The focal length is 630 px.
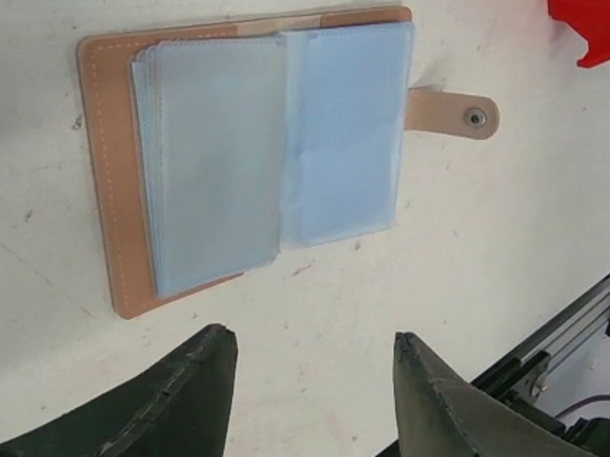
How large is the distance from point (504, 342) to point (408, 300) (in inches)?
7.76

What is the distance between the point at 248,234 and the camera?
0.872 ft

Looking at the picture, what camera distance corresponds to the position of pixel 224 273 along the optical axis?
0.263 meters

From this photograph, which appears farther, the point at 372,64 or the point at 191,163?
the point at 372,64

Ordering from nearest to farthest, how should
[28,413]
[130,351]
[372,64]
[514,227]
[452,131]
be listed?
[28,413]
[130,351]
[372,64]
[452,131]
[514,227]

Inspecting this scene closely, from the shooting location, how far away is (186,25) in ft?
0.731

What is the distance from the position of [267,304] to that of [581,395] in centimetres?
70.5

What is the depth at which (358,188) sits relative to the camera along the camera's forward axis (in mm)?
304

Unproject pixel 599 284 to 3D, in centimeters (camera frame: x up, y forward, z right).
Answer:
(-6.6, 71.6, 34.7)

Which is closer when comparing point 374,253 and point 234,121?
point 234,121

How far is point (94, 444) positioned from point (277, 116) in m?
0.189

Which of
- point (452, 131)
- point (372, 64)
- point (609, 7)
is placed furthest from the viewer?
point (609, 7)

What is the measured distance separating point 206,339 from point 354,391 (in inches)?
11.01

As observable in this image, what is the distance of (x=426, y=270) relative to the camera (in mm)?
405

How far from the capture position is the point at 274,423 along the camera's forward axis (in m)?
0.346

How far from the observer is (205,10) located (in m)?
0.225

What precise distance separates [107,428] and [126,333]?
0.173 m

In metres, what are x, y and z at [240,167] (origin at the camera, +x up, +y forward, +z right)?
(0.023, 0.249, -0.025)

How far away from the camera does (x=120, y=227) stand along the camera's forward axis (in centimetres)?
22.8

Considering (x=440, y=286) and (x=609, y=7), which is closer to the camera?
(x=609, y=7)

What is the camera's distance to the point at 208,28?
0.738 ft

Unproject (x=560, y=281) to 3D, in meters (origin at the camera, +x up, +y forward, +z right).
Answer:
(-0.053, 0.600, 0.251)

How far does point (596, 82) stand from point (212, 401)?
46.1 centimetres
